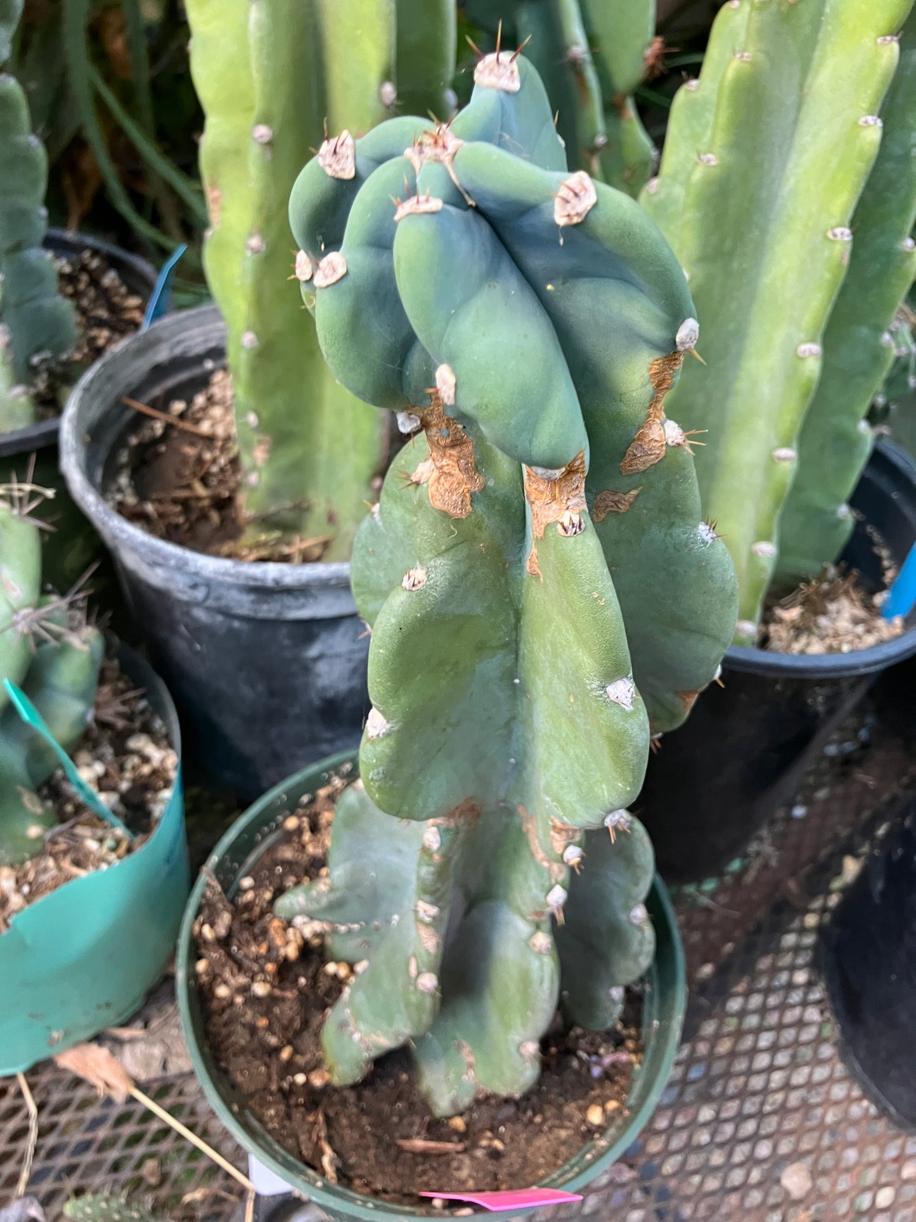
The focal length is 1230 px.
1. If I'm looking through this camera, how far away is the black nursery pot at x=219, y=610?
47.0 cm.
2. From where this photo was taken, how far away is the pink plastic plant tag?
35.5 cm.
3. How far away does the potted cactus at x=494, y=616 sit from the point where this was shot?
30.2 cm.
